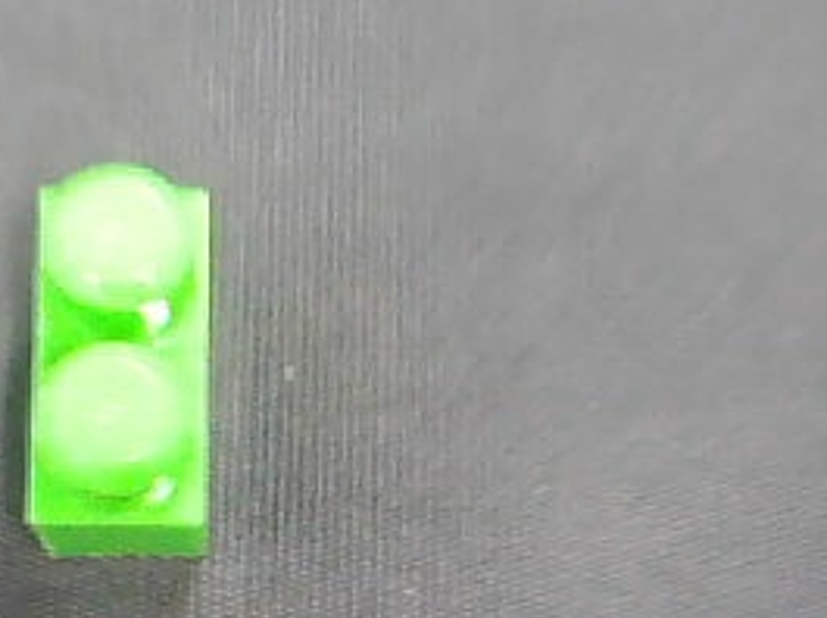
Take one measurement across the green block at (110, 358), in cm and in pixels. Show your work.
Physical size ≈ 2.9 cm
Edge pixels: (32, 358), (207, 358)
Size in the image = 207 − 32 = 175 px
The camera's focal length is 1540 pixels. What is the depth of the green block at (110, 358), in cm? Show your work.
Depth = focal length × physical size ÷ size in the image = 1540 × 2.9 ÷ 175 = 25.5 cm
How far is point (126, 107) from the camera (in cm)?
30.6
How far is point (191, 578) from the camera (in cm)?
28.3
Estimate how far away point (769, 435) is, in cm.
29.5
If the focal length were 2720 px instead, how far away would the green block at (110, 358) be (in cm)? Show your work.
Depth = focal length × physical size ÷ size in the image = 2720 × 2.9 ÷ 175 = 45.1 cm
